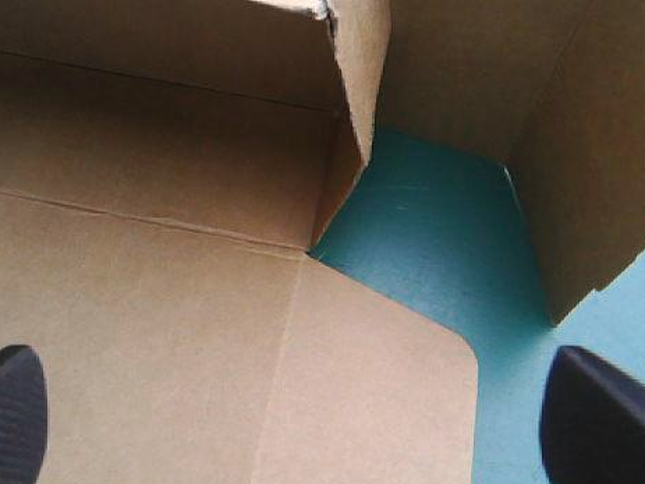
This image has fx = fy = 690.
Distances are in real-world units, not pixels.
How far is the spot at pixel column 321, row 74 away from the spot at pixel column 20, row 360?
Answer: Looks like 28.0 cm.
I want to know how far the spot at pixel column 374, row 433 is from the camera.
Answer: Approximately 33.6 cm.
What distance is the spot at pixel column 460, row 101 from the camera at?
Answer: 37.8 cm, roughly.
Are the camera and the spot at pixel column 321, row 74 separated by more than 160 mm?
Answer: Yep.
